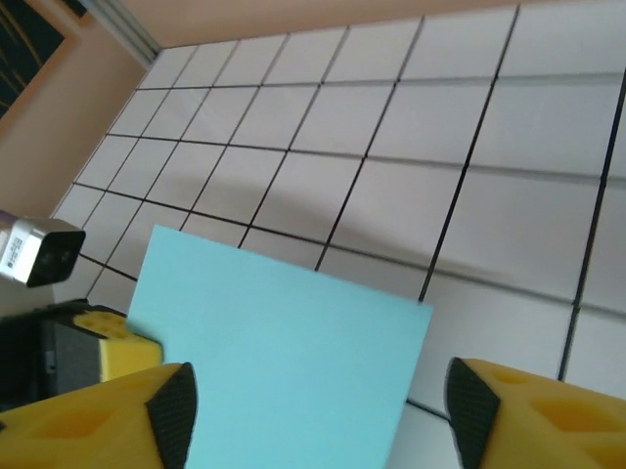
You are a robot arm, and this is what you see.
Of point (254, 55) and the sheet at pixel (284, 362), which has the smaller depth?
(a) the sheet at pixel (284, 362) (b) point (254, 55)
(a)

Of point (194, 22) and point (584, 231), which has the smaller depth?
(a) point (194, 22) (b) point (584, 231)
(b)

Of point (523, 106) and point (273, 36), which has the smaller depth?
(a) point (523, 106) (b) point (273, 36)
(a)

